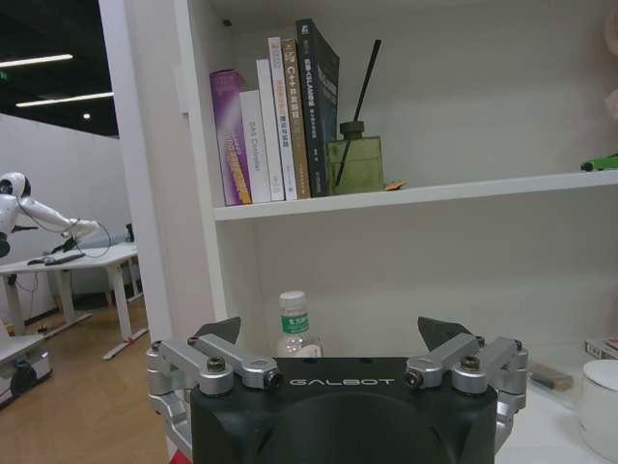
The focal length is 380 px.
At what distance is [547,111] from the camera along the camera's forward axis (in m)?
0.710

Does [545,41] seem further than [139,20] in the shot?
No

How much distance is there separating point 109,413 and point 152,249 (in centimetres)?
177.7

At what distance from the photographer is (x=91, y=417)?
2080 mm

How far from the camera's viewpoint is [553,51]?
0.695 m

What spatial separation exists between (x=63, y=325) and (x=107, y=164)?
241.2 centimetres

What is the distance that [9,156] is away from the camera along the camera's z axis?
12.503 ft

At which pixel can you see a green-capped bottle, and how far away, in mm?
(293,328), 572 mm

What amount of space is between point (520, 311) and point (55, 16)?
5880mm

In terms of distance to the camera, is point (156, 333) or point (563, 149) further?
point (156, 333)

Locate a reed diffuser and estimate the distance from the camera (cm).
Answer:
(353,160), 63.0 cm

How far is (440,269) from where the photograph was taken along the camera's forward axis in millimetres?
765

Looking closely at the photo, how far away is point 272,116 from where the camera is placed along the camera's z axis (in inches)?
22.40

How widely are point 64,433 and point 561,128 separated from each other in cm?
247.6

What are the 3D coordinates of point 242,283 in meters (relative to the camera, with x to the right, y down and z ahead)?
(-0.119, 0.081, 0.664)

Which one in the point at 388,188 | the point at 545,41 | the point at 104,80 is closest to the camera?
the point at 388,188

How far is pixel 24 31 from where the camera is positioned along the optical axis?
5.406 metres

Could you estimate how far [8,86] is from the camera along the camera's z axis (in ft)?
18.803

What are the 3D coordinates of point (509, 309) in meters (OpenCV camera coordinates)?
(0.403, 0.147, 0.765)
